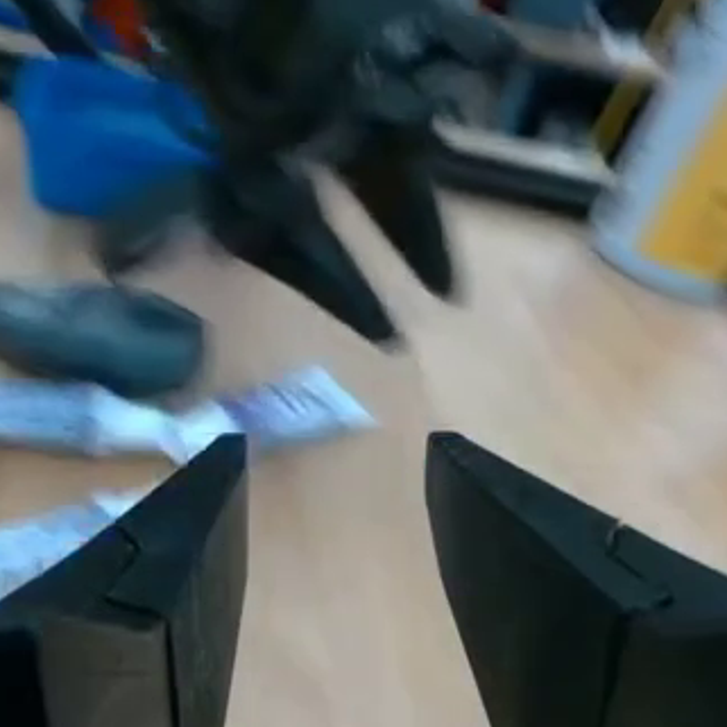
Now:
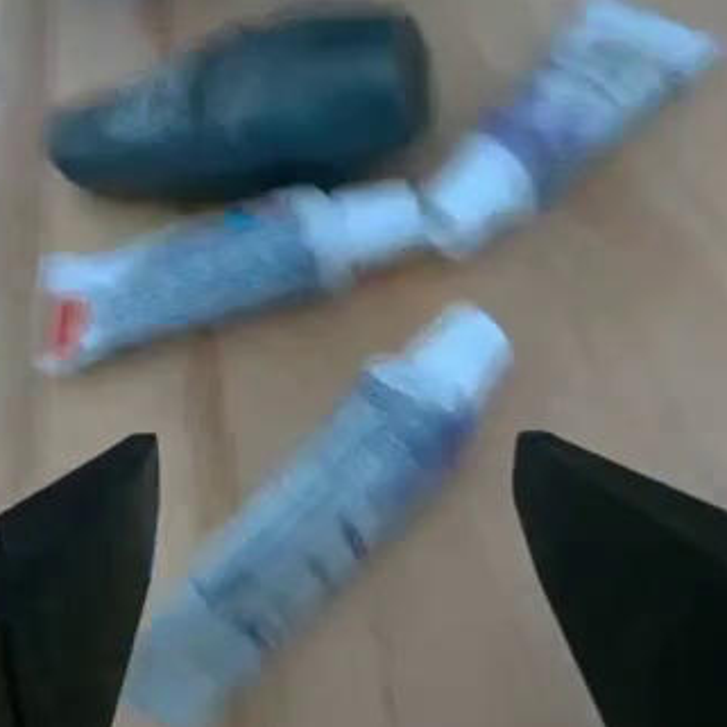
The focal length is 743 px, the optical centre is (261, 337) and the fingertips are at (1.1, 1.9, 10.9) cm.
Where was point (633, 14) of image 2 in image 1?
[334, 384]
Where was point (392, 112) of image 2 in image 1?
[176, 369]
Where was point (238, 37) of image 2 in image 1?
[109, 291]
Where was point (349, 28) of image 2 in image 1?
[170, 319]
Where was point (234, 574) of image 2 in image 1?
out of view
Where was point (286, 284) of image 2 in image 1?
[68, 435]
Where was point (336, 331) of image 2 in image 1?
[84, 472]
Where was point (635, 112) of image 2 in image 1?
[313, 430]
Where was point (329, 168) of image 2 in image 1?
[126, 384]
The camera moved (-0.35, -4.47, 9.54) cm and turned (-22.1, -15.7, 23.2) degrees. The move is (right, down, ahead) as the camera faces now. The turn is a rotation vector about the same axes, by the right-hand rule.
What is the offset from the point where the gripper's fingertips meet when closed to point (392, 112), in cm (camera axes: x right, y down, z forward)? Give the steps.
Match in image 1: (176, 369)
Lens distortion: small
Corrected for the turn = (176, 369) rotated by (22.1, 15.7, -23.2) degrees = (339, 68)
Disparity in x = 339 - 392 = -53 px
Pixels from centre = 339 - 261 = 78 px
Depth = (focal length * move right - pixels from centre * move ahead) / disparity = (743 * (-0.35) - 78 * 9.54) / (-53) = (-260.05 - 744.12) / (-53) = -1004.17 / (-53) = 18.9 cm
Right of the camera = (x - centre x) * depth / focal length = (392 - 261) * 18.9 / 743 = 3.3 cm
Down from the camera = (y - centre y) * depth / focal length = (112 - 337) * 18.9 / 743 = -5.7 cm
From the fingertips = (right, down, depth) - fingertips = (3.3, -5.7, 18.9) - (1.1, 1.9, 10.9) = (2.2, -7.6, 8.0) cm
Would the fingertips close on that exact spot? no
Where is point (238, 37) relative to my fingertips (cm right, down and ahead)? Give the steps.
Match in image 1: (109, 291)
Lens distortion: small, but there's too little parallax to triangulate reliably
Estimated depth ~ 19.2 cm
Right of the camera = (x - centre x) * depth / focal length = (238 - 261) * 19.2 / 743 = -0.6 cm
Down from the camera = (y - centre y) * depth / focal length = (37 - 337) * 19.2 / 743 = -7.8 cm
From the fingertips = (right, down, depth) - fingertips = (-0.6, -7.8, 19.2) - (1.1, 1.9, 10.9) = (-1.7, -9.7, 8.3) cm
Would the fingertips close on that exact spot? no
